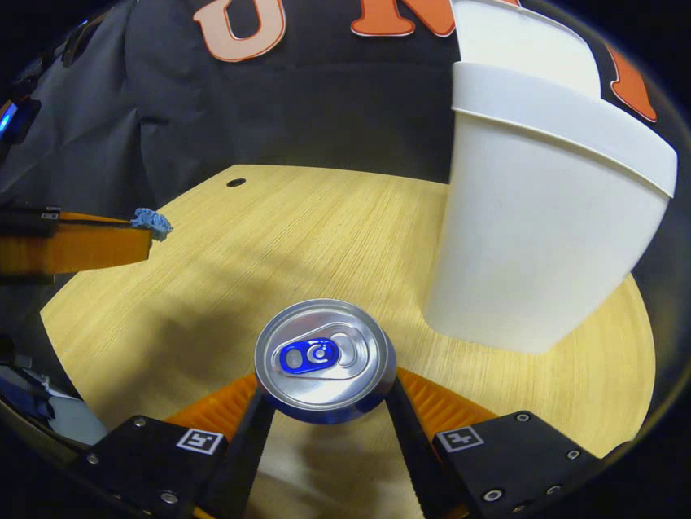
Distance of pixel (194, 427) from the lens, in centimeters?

7.2cm

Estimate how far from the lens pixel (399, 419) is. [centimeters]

9.9cm

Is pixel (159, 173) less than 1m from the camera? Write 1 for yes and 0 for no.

1

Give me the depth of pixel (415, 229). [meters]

0.377m

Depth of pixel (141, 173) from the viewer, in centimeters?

51.7cm

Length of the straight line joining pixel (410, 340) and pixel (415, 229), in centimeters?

20.0cm

